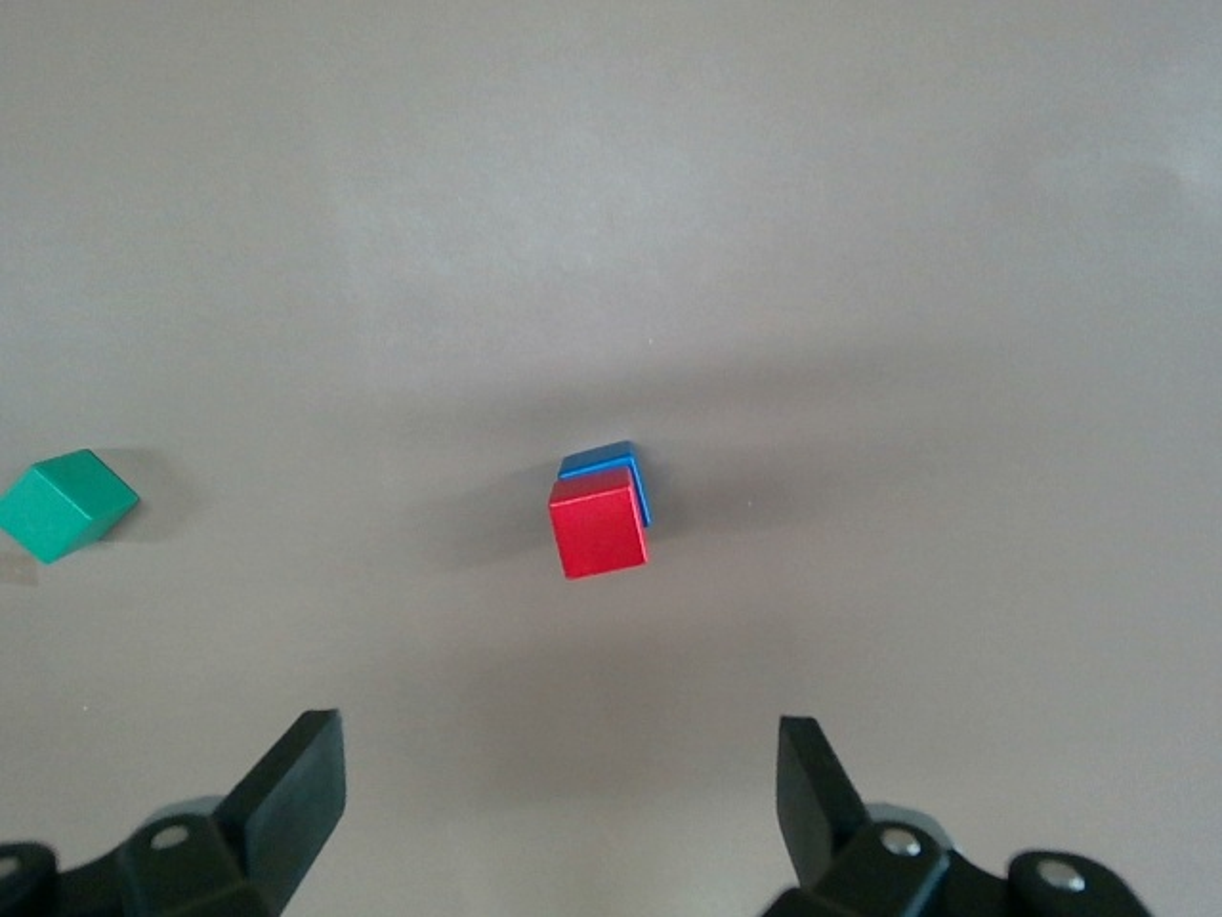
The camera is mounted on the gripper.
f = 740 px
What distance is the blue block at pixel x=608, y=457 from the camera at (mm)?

It's about 478 mm away.

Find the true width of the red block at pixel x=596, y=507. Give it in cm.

That'd be about 5.0 cm.

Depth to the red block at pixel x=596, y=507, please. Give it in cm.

42.5 cm from the camera.

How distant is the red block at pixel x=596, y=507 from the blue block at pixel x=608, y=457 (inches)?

About 2.4 in, straight-line.

